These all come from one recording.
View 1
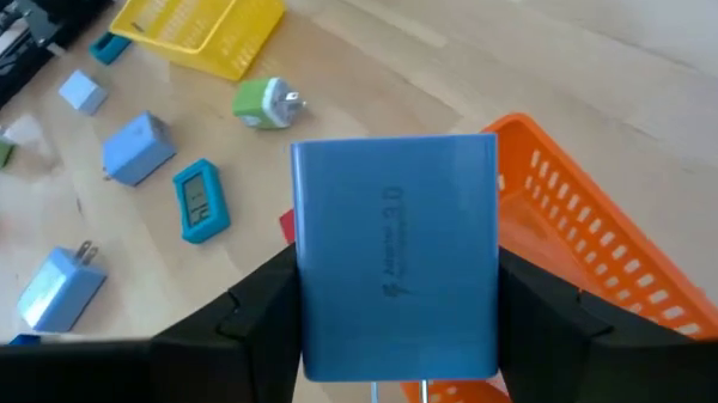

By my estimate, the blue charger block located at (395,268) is 3.2 inches from the camera.
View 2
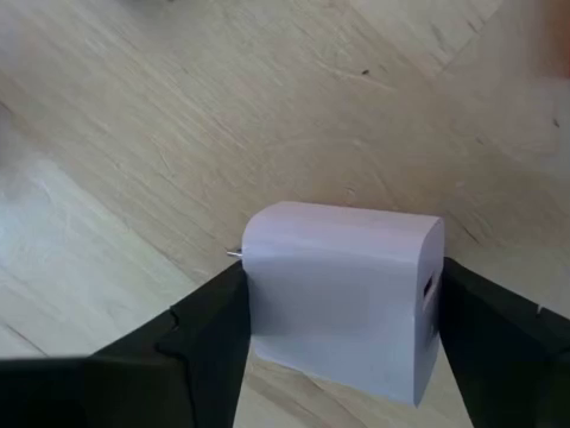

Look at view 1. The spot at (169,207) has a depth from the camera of 13.2 inches.
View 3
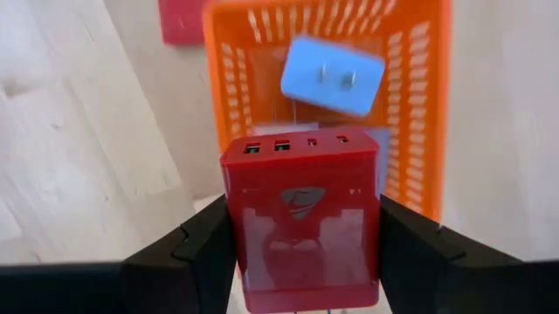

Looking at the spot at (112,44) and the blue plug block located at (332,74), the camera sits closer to the blue plug block located at (332,74).
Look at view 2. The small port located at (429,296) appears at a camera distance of 3.4 inches.
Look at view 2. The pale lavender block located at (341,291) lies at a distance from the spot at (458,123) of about 2.1 inches.
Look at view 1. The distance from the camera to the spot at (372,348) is 3.2 inches.
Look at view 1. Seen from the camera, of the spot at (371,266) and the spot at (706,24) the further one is the spot at (706,24).
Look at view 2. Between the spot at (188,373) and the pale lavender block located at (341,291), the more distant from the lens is the pale lavender block located at (341,291).
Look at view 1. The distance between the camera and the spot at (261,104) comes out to 11.4 inches.
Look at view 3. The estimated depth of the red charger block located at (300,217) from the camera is 3.2 inches.
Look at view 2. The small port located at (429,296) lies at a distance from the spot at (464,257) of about 1.0 inches.
